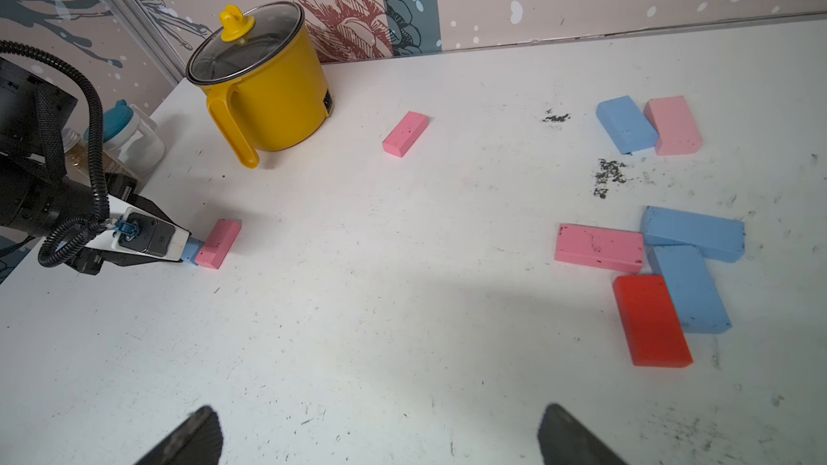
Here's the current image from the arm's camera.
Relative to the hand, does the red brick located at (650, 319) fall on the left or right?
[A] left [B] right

[B] right

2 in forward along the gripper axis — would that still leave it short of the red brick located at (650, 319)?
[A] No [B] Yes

[B] Yes

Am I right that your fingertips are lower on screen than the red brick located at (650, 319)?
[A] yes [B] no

[A] yes

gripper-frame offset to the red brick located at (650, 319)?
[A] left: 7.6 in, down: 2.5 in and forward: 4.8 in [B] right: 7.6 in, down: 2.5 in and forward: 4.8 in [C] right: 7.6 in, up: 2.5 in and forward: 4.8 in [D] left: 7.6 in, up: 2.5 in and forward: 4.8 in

[B] right: 7.6 in, down: 2.5 in and forward: 4.8 in

